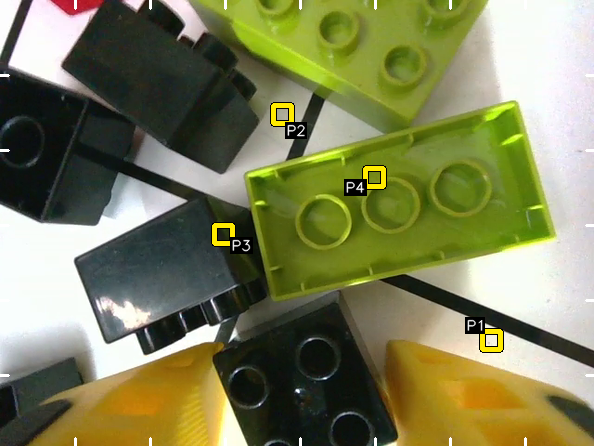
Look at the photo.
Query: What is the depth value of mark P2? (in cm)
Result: Around 10.1 centimetres
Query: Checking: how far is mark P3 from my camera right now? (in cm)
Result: Around 7.1 centimetres
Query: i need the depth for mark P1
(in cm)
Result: Around 9.1 centimetres
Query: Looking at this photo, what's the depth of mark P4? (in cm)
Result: Around 8.7 centimetres
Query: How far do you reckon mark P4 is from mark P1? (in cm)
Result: Around 5.0 centimetres
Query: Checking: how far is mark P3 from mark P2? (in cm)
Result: Around 4.5 centimetres
